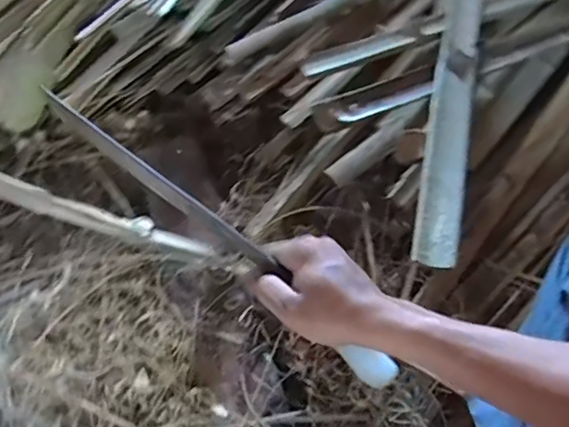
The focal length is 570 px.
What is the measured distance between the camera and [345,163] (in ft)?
2.812

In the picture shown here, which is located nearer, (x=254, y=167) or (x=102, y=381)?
(x=102, y=381)

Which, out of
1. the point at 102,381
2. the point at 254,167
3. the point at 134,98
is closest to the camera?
the point at 102,381

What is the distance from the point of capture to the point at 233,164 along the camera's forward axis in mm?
1051

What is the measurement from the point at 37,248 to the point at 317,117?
0.552 metres

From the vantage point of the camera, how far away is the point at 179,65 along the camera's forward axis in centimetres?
112.2

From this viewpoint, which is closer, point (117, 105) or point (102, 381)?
point (102, 381)

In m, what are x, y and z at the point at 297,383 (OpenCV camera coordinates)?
(0.019, 0.236, 0.791)

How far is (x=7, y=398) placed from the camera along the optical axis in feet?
2.820

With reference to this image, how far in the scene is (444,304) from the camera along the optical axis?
0.760 m

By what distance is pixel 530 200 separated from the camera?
89.3 cm

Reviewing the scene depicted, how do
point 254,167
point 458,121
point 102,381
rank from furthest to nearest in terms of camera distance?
1. point 254,167
2. point 102,381
3. point 458,121

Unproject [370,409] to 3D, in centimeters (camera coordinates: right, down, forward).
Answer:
(11.4, 25.9, 74.8)

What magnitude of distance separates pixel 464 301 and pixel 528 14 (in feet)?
1.622

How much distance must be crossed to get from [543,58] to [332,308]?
0.652m

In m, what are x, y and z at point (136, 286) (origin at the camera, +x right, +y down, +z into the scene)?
(-0.241, 0.120, 0.924)

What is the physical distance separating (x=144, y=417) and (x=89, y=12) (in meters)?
0.797

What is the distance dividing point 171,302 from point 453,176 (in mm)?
461

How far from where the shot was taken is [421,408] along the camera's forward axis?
0.709 meters

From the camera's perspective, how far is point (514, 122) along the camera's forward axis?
901 mm

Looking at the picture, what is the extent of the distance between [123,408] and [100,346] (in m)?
0.101

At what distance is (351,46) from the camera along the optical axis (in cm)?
83.8

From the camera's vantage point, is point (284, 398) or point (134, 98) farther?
point (134, 98)
